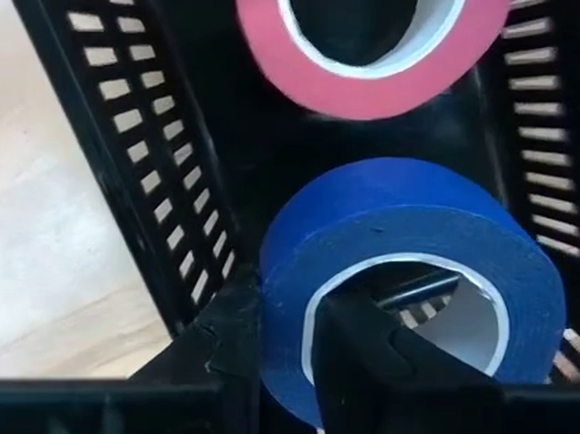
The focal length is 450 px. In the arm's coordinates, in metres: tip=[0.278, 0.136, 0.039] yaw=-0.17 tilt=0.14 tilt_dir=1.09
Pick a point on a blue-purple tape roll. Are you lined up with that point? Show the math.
Blue-purple tape roll: at (403, 227)
Going straight down, the gripper lands at: (281, 295)
Gap right in the image ≈ 0.018 m
Gap up in the image ≈ 0.022 m
Image right, in the arm's axes = (cos(yaw), sin(yaw)) = (cos(-0.17), sin(-0.17)) = (0.986, -0.169)
Image up, in the arm's axes = (-sin(yaw), cos(yaw)) = (0.169, 0.986)
Move = gap right · image right + gap up · image up = 0.018 · (0.986, -0.169) + 0.022 · (0.169, 0.986) = (0.021, 0.019) m
Target = tip + move = (0.278, 0.136) + (0.021, 0.019) = (0.299, 0.155) m
Distance to move = √(0.021² + 0.019²) = 0.028 m
Lined up (within 0.02 m)? 0.028 ≥ 0.02, so no
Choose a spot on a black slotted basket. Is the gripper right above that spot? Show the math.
Black slotted basket: at (141, 199)
Going straight down, the gripper lands at: (281, 295)
Gap right in the image ≈ -0.031 m
Gap up in the image ≈ 0.026 m
Image right, in the arm's axes = (cos(yaw), sin(yaw)) = (cos(-0.17), sin(-0.17)) = (0.986, -0.169)
Image up, in the arm's axes = (-sin(yaw), cos(yaw)) = (0.169, 0.986)
Move = gap right · image right + gap up · image up = -0.031 · (0.986, -0.169) + 0.026 · (0.169, 0.986) = (-0.026, 0.031) m
Target = tip + move = (0.278, 0.136) + (-0.026, 0.031) = (0.252, 0.167) m
Distance to move = √((-0.026)² + 0.031²) = 0.040 m
Lined up (within 0.02 m)? 0.040 ≥ 0.02, so no
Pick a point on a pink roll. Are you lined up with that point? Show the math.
Pink roll: at (345, 71)
Going straight down, the gripper lands at: (281, 295)
Gap right in the image ≈ 0.014 m
Gap up in the image ≈ 0.053 m
Image right, in the arm's axes = (cos(yaw), sin(yaw)) = (cos(-0.17), sin(-0.17)) = (0.986, -0.169)
Image up, in the arm's axes = (-sin(yaw), cos(yaw)) = (0.169, 0.986)
Move = gap right · image right + gap up · image up = 0.014 · (0.986, -0.169) + 0.053 · (0.169, 0.986) = (0.023, 0.050) m
Target = tip + move = (0.278, 0.136) + (0.023, 0.050) = (0.301, 0.186) m
Distance to move = √(0.023² + 0.050²) = 0.055 m
Lined up (within 0.02 m)? 0.055 ≥ 0.02, so no
